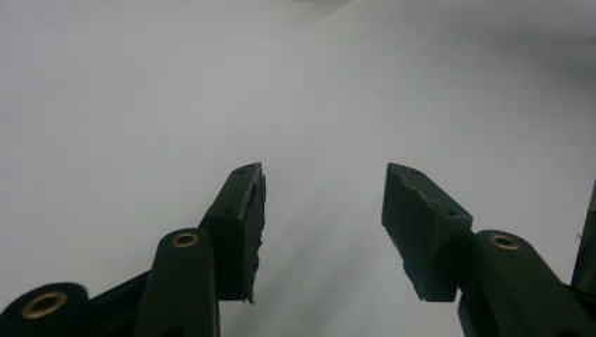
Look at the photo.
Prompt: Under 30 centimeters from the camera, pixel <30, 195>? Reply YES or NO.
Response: YES

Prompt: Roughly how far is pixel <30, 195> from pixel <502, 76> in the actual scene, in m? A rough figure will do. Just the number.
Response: 0.39

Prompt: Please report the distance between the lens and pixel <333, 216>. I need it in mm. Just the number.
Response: 195

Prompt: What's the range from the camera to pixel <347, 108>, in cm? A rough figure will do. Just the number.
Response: 25

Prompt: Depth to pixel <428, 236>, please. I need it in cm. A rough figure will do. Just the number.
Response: 8

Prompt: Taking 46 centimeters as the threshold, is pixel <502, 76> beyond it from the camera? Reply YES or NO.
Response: NO

